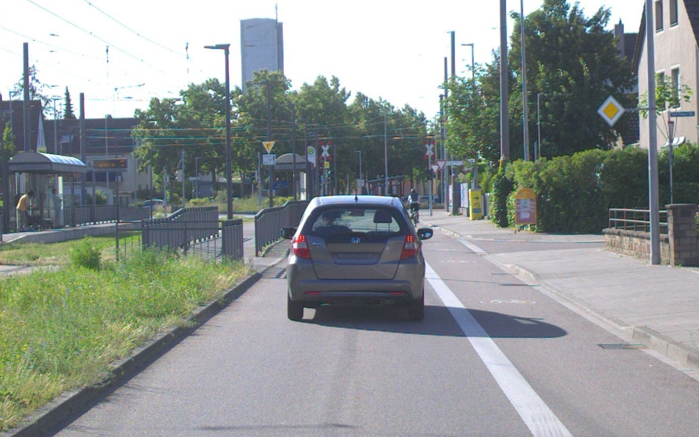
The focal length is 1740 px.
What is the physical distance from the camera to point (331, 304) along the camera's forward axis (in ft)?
67.3

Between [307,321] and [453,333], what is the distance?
6.63 ft

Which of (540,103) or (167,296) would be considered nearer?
(167,296)

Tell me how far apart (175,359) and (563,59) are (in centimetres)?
5874

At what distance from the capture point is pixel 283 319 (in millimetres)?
20974

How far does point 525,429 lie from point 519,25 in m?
53.6

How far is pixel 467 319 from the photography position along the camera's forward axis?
2117cm

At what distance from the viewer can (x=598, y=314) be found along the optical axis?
22382 mm

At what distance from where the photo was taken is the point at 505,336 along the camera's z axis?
18.8 metres

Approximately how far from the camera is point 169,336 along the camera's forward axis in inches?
684

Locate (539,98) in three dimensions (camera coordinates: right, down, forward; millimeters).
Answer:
(7833, -4931, 71397)

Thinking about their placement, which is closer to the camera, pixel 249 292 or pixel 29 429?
pixel 29 429

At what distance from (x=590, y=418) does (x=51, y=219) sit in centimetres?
5552

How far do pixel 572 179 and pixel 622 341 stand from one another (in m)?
37.9

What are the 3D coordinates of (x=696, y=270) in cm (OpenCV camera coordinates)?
(583, 88, 2904)

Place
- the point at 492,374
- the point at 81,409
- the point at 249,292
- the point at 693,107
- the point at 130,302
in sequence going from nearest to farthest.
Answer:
the point at 81,409, the point at 492,374, the point at 130,302, the point at 249,292, the point at 693,107

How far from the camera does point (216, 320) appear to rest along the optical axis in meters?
20.8

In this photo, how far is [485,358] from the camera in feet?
53.8

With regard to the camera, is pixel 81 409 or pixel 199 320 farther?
pixel 199 320

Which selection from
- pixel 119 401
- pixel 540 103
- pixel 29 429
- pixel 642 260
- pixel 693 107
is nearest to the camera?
pixel 29 429

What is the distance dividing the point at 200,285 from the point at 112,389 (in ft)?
30.7

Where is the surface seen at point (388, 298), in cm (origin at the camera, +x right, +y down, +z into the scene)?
(45, 92, 2008)

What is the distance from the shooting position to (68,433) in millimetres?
11083
